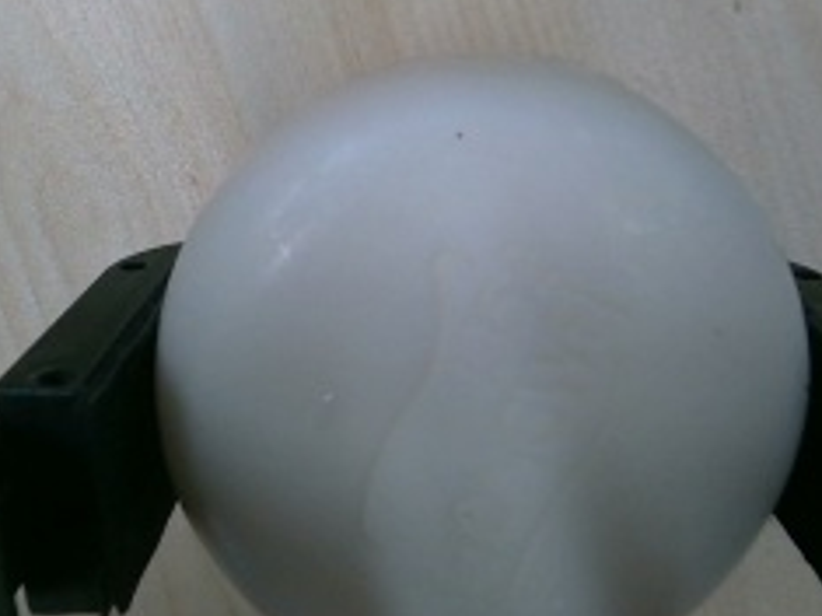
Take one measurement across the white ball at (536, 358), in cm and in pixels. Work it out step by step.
Physical size: about 6.2 cm
Endpoints: (159, 358), (806, 358)
Apparent size = 806 - 159 = 647 px
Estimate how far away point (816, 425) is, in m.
0.078
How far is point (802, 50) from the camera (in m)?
0.124
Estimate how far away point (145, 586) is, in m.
0.142
